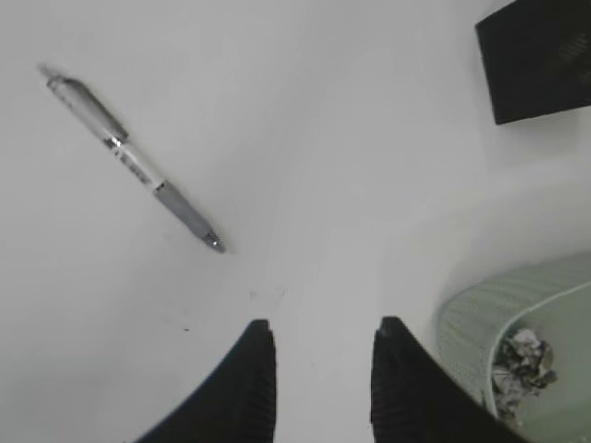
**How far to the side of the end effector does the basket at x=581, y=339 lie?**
Right: 19.7 centimetres

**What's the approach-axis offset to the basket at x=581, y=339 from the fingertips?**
Around 21.7 centimetres

